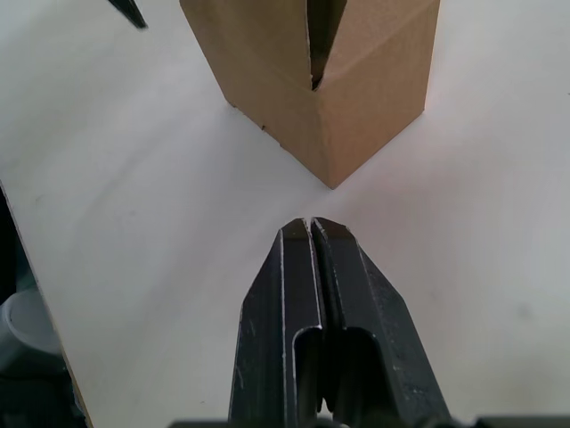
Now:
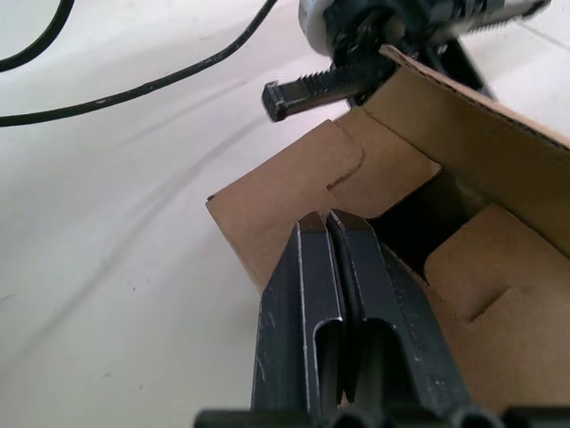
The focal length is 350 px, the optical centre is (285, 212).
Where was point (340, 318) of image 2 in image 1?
on the gripper
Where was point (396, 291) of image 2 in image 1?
on the gripper
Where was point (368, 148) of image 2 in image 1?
out of view
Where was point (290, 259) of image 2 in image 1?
on the gripper
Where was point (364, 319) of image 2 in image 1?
on the gripper
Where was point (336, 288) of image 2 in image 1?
on the gripper
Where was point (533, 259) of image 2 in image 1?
out of view
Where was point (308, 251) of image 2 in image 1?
on the gripper
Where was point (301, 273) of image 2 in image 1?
on the gripper
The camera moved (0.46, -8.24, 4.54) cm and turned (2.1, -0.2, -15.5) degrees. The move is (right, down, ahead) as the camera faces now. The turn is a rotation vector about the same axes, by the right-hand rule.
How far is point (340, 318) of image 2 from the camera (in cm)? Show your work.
Match in image 1: it moves with the camera, so can't triangulate
Estimated depth ≈ 6.0 cm
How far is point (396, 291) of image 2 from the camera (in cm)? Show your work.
Match in image 1: it moves with the camera, so can't triangulate
Estimated depth ≈ 6.6 cm
